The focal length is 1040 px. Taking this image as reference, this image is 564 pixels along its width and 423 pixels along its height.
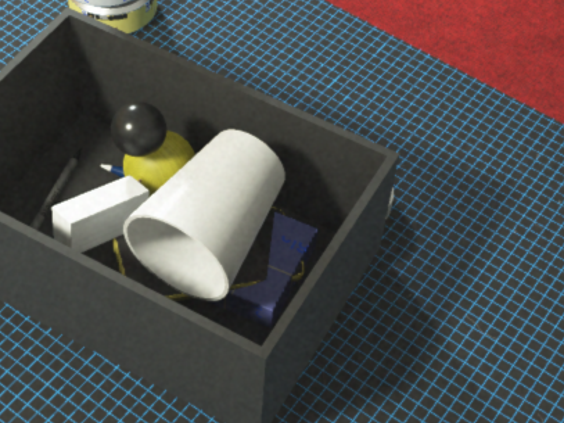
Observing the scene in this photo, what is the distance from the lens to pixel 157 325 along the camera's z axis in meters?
0.70

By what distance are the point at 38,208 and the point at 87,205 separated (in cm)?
11.3

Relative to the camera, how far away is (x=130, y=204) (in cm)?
78.4

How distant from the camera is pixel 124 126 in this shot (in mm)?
776

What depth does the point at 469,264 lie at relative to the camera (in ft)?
2.81

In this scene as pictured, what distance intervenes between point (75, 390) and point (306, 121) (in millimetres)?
264

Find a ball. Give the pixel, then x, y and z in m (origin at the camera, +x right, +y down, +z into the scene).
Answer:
[139,129], at (-0.107, -0.061, 0.775)

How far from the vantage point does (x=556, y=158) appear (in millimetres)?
930

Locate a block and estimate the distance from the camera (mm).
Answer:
(97,214), 765 mm

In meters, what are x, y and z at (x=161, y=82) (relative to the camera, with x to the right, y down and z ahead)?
(-0.098, -0.104, 0.840)

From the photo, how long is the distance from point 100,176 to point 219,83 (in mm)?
153

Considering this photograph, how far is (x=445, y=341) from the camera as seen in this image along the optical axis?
2.655 feet

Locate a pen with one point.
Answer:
(56,192)

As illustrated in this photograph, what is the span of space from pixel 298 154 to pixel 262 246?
0.254 feet

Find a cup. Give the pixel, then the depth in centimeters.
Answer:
(209, 212), 71.9 centimeters

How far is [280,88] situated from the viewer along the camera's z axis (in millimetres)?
966

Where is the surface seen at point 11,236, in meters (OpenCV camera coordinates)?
(-0.187, 0.017, 0.718)

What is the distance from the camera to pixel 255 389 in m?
0.69
